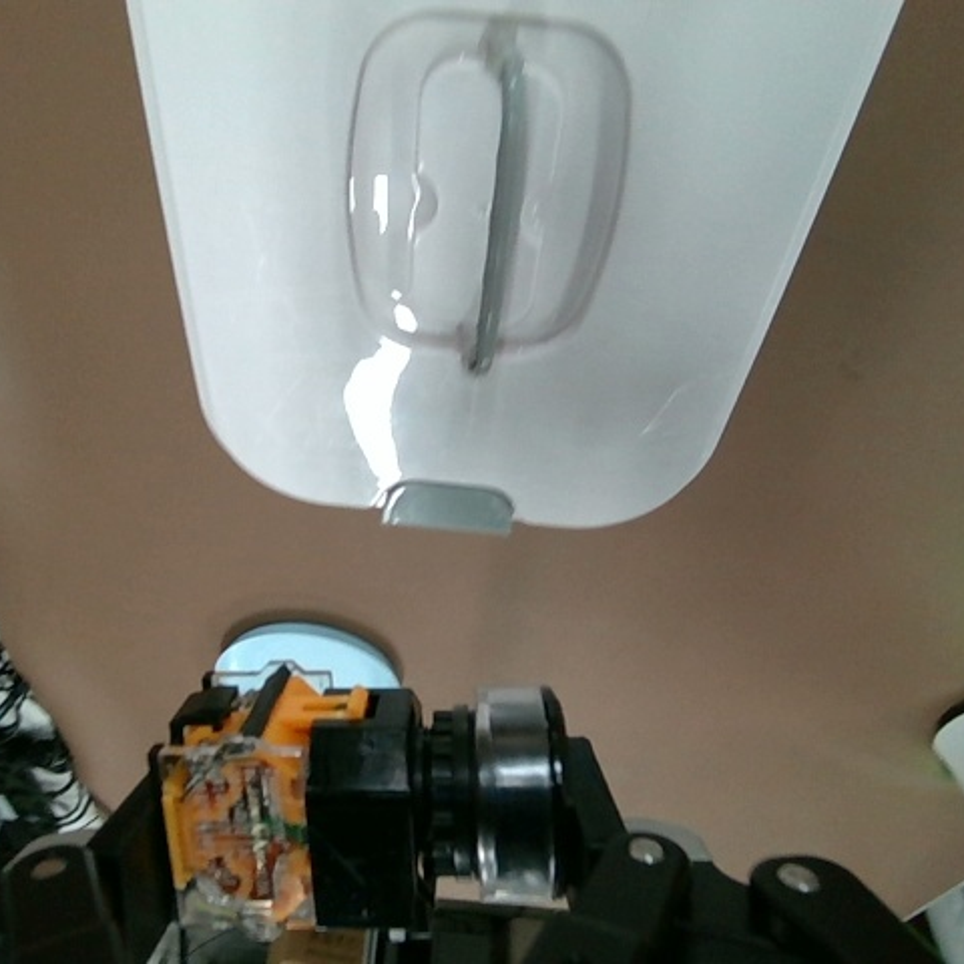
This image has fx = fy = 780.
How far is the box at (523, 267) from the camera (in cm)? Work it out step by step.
Physical span ≈ 23.8 cm
Edge pixels: (173, 267), (794, 267)
Span in the image = 794 − 173 = 621 px
Distance = focal length × physical span ÷ span in the image = 780 × 23.8 ÷ 621 = 29.9 cm
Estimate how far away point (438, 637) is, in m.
0.73
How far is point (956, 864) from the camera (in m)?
1.00
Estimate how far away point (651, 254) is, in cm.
28.9
